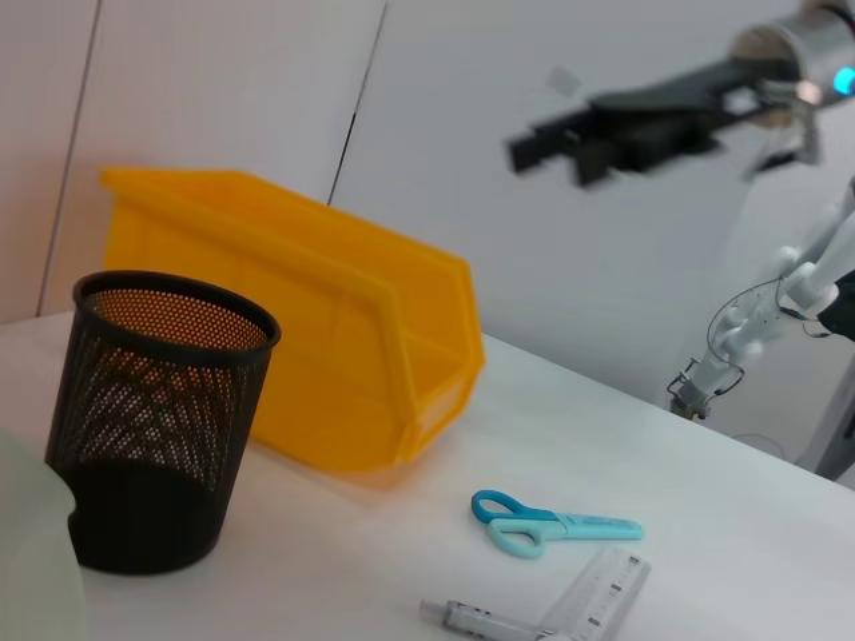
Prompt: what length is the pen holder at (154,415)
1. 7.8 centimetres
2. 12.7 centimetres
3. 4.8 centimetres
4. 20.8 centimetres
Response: 2

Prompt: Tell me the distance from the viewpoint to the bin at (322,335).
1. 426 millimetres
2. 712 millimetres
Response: 1

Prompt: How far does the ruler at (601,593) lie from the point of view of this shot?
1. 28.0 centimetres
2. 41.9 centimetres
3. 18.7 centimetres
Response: 2

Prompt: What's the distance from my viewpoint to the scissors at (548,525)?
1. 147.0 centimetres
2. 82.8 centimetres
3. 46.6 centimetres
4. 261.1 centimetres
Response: 3

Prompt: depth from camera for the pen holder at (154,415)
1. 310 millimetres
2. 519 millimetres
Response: 1

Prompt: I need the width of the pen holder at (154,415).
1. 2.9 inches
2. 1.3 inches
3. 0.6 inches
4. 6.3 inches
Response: 1

